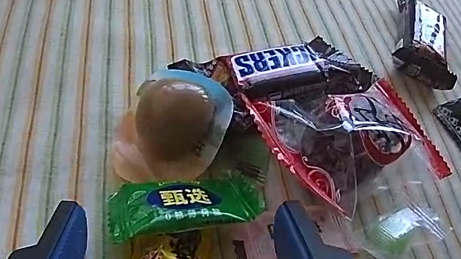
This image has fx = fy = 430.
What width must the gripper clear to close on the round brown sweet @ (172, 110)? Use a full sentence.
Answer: The round brown sweet @ (172, 110) is approximately 2.6 cm in width.
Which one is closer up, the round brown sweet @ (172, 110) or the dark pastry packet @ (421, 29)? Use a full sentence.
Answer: Of the round brown sweet @ (172, 110) and the dark pastry packet @ (421, 29), the shallower in depth is the round brown sweet.
